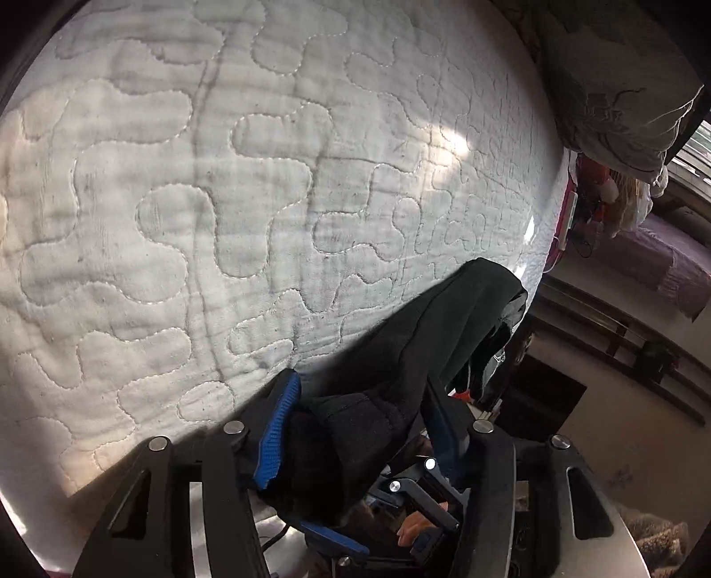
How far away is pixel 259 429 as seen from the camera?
7.5 cm

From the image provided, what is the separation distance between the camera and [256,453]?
67mm
